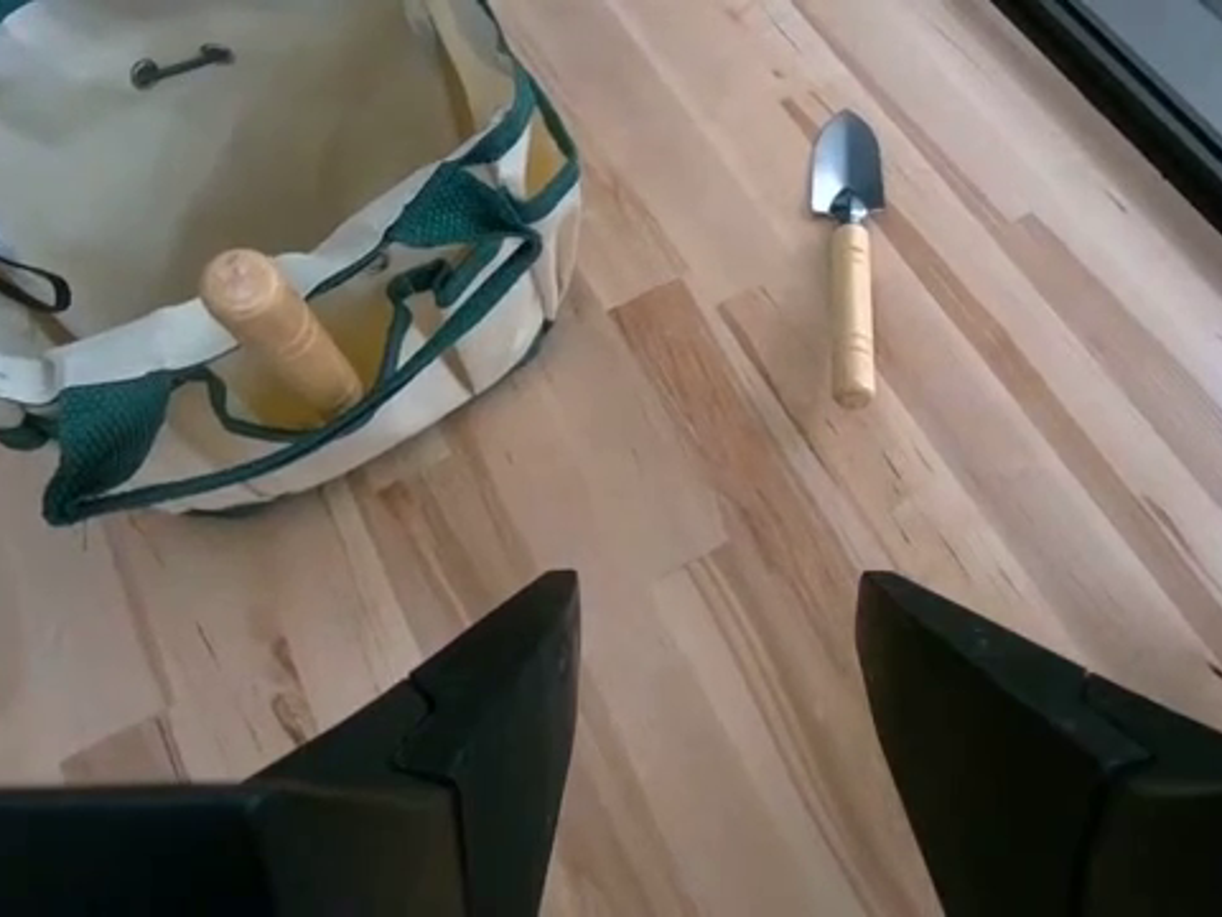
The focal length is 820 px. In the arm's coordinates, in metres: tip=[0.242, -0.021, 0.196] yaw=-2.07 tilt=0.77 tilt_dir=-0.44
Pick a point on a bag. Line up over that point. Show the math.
Bag: at (98, 138)
Spot straight below the gripper: (714, 734)
Gap right in the image ≈ -0.204 m
Gap up in the image ≈ 0.179 m
Image right, in the arm's axes = (cos(yaw), sin(yaw)) = (cos(-2.07), sin(-2.07)) = (-0.479, -0.878)
Image up, in the arm's axes = (-sin(yaw), cos(yaw)) = (0.878, -0.479)
Move = gap right · image right + gap up · image up = -0.204 · (-0.479, -0.878) + 0.179 · (0.878, -0.479) = (0.255, 0.093) m
Target = tip + move = (0.242, -0.021) + (0.255, 0.093) = (0.497, 0.072) m
Length of the move = √(0.255² + 0.093²) = 0.271 m
Lined up to begin with (within 0.02 m)? 0.271 ≥ 0.02, so no
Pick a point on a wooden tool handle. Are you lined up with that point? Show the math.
Wooden tool handle: at (250, 301)
Spot straight below the gripper: (714, 734)
Gap right in the image ≈ -0.096 m
Gap up in the image ≈ 0.069 m
Image right, in the arm's axes = (cos(yaw), sin(yaw)) = (cos(-2.07), sin(-2.07)) = (-0.479, -0.878)
Image up, in the arm's axes = (-sin(yaw), cos(yaw)) = (0.878, -0.479)
Move = gap right · image right + gap up · image up = -0.096 · (-0.479, -0.878) + 0.069 · (0.878, -0.479) = (0.107, 0.051) m
Target = tip + move = (0.242, -0.021) + (0.107, 0.051) = (0.349, 0.030) m
Length of the move = √(0.107² + 0.051²) = 0.119 m
Lined up (within 0.02 m)? 0.119 ≥ 0.02, so no
